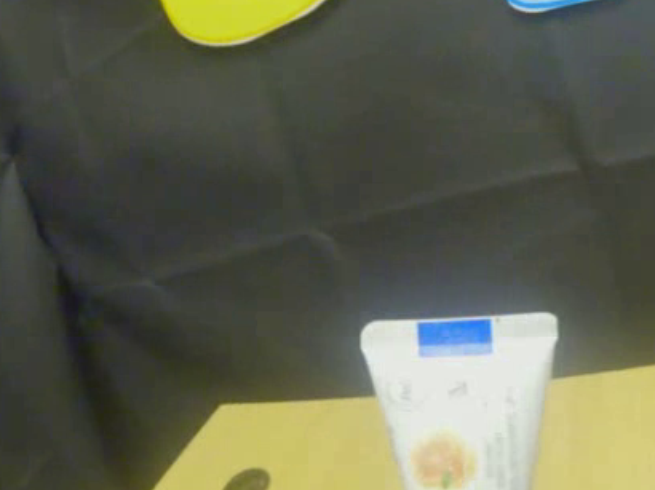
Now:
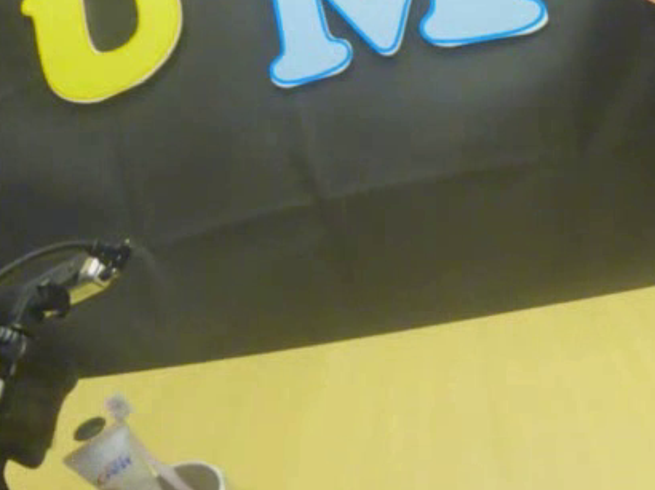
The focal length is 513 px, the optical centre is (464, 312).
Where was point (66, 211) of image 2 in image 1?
[210, 183]
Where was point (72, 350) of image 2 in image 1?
[220, 365]
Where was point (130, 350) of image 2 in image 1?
[309, 368]
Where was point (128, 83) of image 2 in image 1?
[289, 15]
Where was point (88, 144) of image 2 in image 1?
[234, 98]
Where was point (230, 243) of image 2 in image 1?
[456, 226]
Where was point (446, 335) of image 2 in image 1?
out of view
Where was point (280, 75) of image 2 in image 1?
out of view
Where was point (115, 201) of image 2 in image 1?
[279, 168]
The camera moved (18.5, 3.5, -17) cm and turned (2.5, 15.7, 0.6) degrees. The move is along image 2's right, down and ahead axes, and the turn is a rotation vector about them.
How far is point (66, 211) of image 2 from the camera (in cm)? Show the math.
Match in image 1: (210, 183)
Lens distortion: too large to triangulate
Estimated depth: about 62.8 cm
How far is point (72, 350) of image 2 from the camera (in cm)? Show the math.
Match in image 1: (220, 365)
Lens distortion: too large to triangulate
Estimated depth: about 72.8 cm
